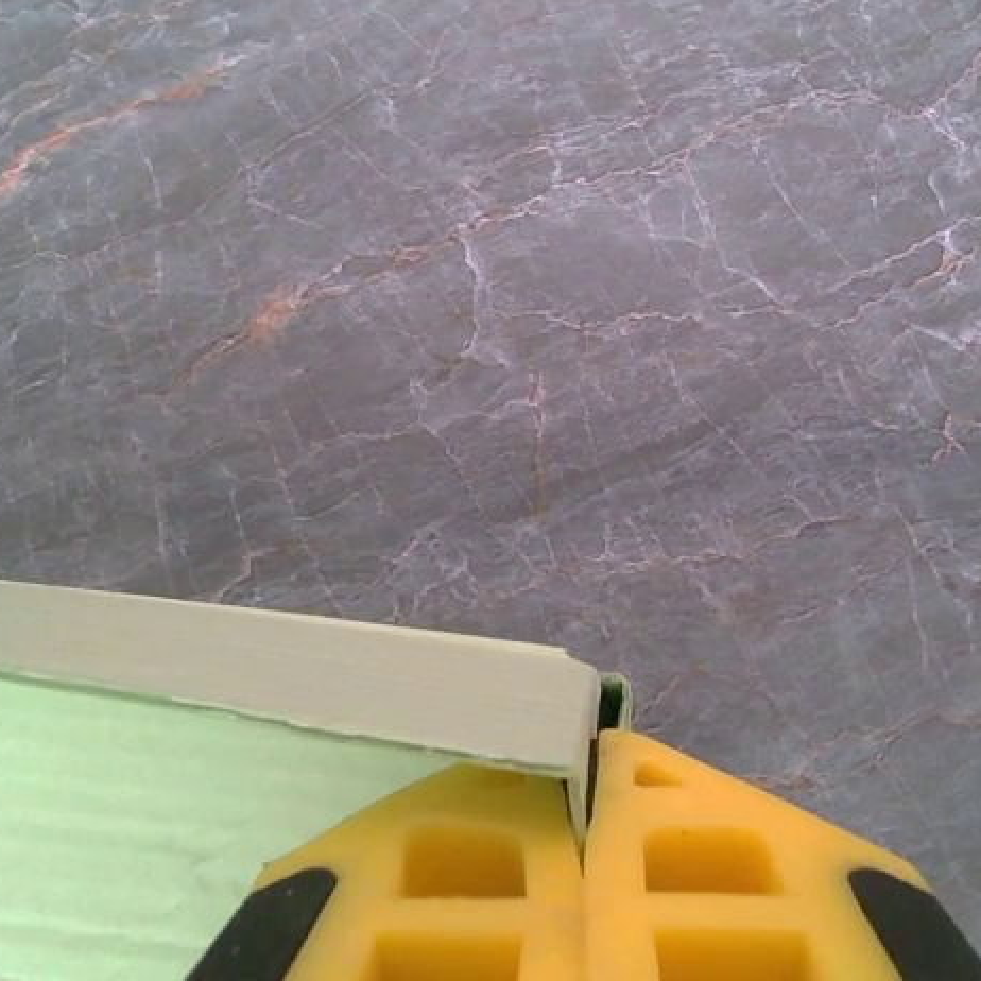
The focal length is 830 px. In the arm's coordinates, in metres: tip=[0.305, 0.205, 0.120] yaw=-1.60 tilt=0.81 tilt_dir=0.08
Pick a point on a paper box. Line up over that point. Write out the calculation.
Paper box: at (243, 674)
Going straight down, the gripper lands at: (645, 772)
Gap right in the picture ~ -0.038 m
Gap up in the picture ~ 0.011 m
Picture right, in the arm's axes = (cos(yaw), sin(yaw)) = (cos(-1.60), sin(-1.60)) = (-0.029, -1.000)
Picture up, in the arm's axes = (-sin(yaw), cos(yaw)) = (1.000, -0.029)
Move = gap right * picture right + gap up * picture up = -0.038 * (-0.029, -1.000) + 0.011 * (1.000, -0.029) = (0.012, 0.038) m
Goal = tip + move = (0.305, 0.205) + (0.012, 0.038) = (0.317, 0.243) m
Distance to move = sqrt(0.012**2 + 0.038**2) = 0.040 m
Lined up before moving (within 0.02 m)? 0.040 >= 0.02, so no
